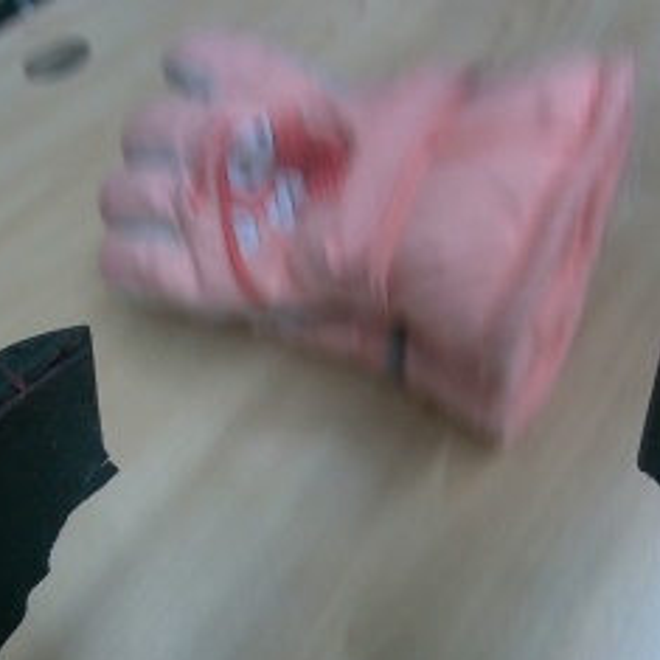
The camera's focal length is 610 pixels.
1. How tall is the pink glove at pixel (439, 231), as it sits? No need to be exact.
Approx. 92 mm
